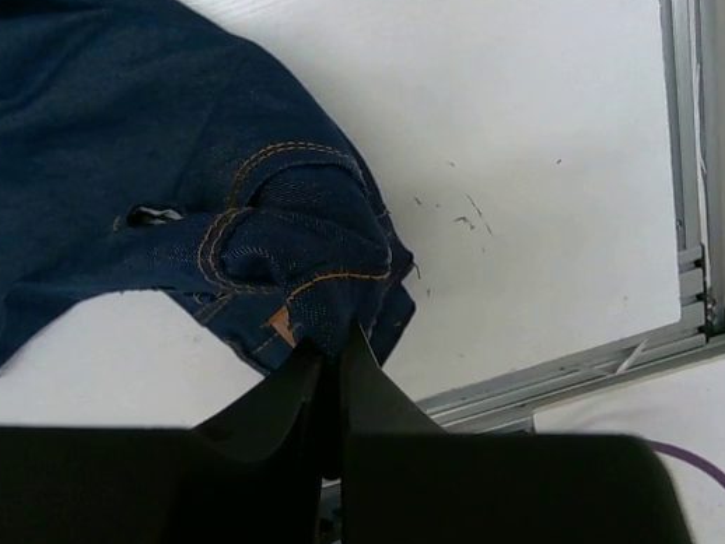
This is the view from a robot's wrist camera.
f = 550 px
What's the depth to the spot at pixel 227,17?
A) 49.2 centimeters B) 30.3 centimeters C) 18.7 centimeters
B) 30.3 centimeters

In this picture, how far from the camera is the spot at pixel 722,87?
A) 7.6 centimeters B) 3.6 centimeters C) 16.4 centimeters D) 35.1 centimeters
D) 35.1 centimeters

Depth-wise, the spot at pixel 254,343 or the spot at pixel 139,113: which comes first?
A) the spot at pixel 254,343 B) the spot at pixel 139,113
B) the spot at pixel 139,113

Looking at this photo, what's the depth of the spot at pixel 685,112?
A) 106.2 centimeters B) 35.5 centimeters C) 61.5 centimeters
B) 35.5 centimeters

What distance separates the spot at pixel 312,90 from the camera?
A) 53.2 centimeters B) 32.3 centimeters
B) 32.3 centimeters

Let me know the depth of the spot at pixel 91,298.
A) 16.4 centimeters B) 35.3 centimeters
B) 35.3 centimeters

